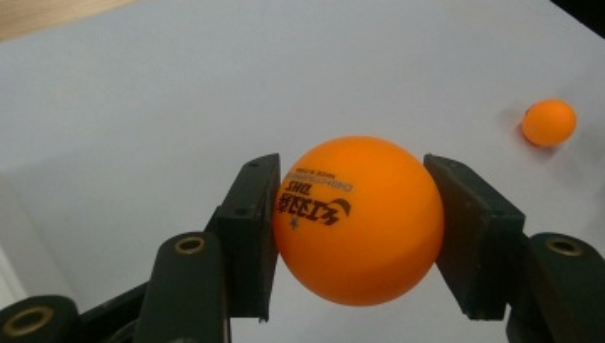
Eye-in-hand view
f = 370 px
- Given 60 cm, is pixel <15, 52> nearer the camera than that? (Y/N)
- Y
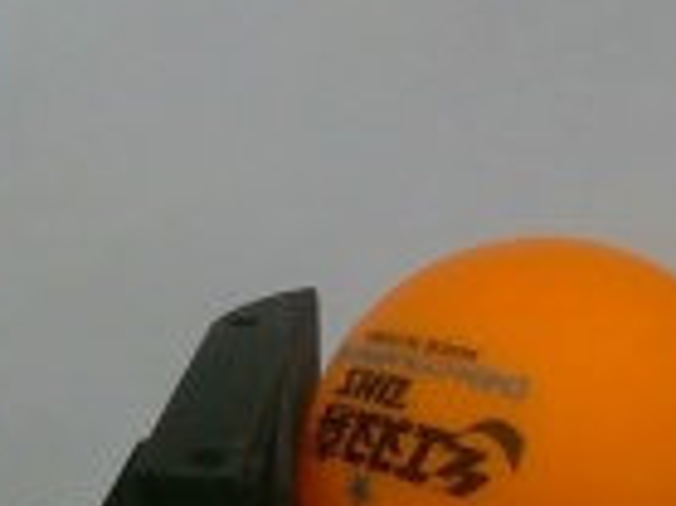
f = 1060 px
- Given 5.2 cm, is the ball at <551, 484> nearer the camera than that? (Y/N)
- N
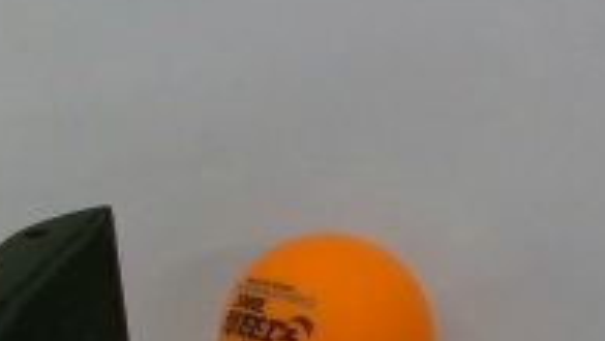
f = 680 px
- Given 20 cm, is the orange ball at <327, 339> nearer the camera than that? (Y/N)
- Y
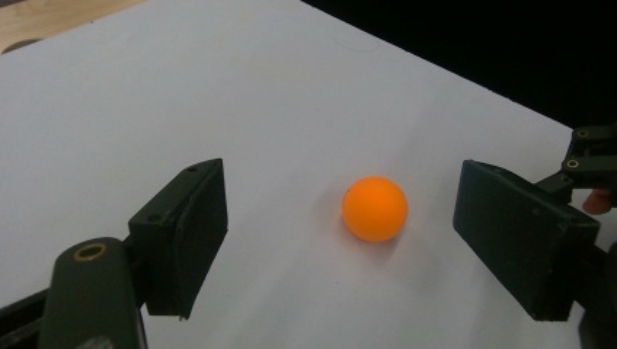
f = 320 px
- Given 9.7 cm, is pixel <58, 106> nearer the camera than that? (Y/N)
- N
